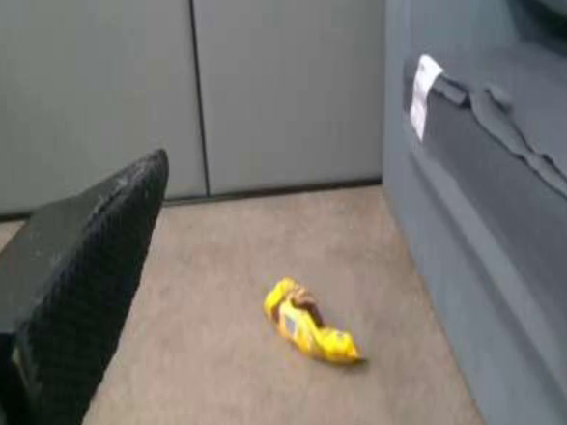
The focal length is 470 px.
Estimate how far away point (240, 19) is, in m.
1.014
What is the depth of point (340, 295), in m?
0.859
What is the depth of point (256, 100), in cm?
108.9
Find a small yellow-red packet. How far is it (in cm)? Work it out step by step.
Pixel: (291, 307)
Edges: (272, 289), (343, 363)
Apparent size = sqrt((343 - 272)^2 + (363 - 289)^2) = 103 px
Real size: about 17.0 cm
Distance from the camera = focal length * real size / apparent size = 470 * 17.0 / 103 = 77.6 cm
